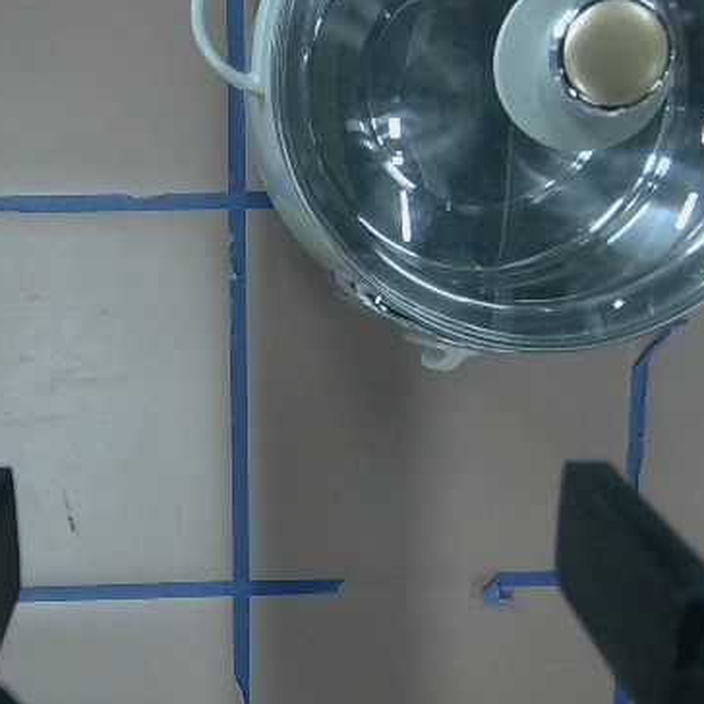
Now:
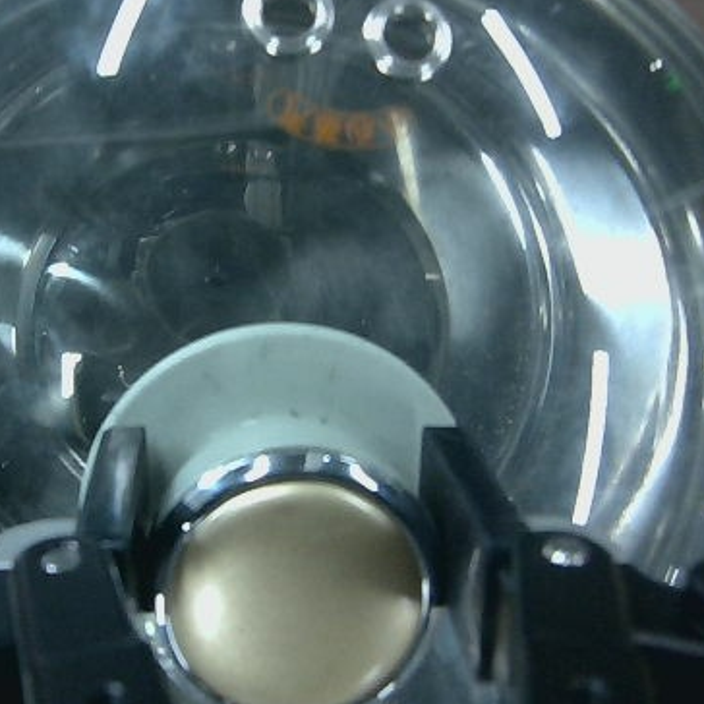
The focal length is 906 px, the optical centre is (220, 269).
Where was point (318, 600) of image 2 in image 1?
[627, 51]
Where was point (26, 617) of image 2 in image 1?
on the gripper
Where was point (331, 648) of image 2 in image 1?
[634, 71]
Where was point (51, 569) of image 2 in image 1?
on the gripper
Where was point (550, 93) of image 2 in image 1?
out of view
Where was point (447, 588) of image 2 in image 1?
on the gripper
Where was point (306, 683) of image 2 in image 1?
[625, 87]
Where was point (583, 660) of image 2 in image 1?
on the gripper
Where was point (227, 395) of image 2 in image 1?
out of view
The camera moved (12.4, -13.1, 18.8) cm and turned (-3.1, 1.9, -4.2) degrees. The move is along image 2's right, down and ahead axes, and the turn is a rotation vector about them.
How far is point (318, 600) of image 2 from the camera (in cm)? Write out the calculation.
Match in image 1: (627, 51)
Lens distortion: small
Corrected for the turn = (627, 51) rotated by (3.1, -1.9, 4.2) degrees = (613, 32)
Parallax in y = 32 - 600 = -568 px
Pixels from centre = 32 - 269 = -237 px
Depth = (focal length · move down - pixels from centre · move ahead) / parallax = (906 · (-13.1) - (-237) · 18.8) / (-568) = (-11868.6 - (-4455.6)) / (-568) = -7413 / (-568) = 13.1 cm
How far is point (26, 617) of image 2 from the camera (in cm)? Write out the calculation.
Match in image 1: it moves with the camera, so can't triangulate
Estimated depth ≈ 10.0 cm
